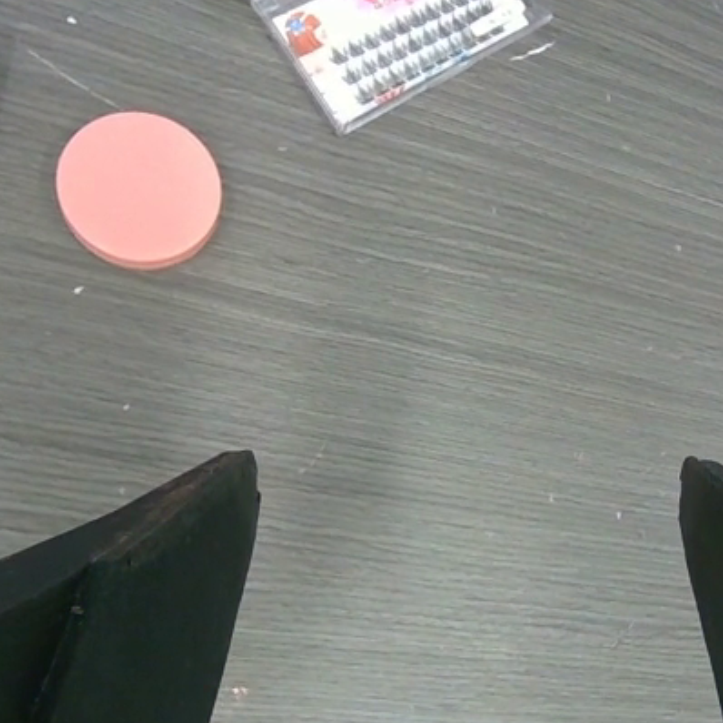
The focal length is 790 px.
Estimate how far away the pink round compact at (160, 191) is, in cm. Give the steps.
Actual span ≈ 5.4 cm
Edges: (57, 191), (220, 191)
Span in pixels = 220 − 57 = 163 px
Distance from the camera = focal length × actual span ÷ span in pixels = 790 × 5.4 ÷ 163 = 26.2 cm
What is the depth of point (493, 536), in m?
0.33
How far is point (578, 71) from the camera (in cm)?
36.5
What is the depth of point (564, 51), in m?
0.36
